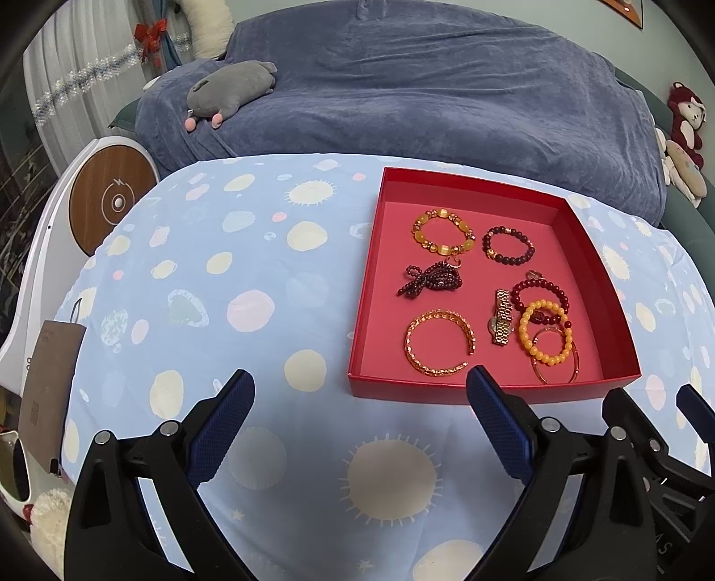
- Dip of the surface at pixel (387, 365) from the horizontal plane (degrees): 1
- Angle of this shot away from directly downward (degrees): 37
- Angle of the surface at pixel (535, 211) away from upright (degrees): 3
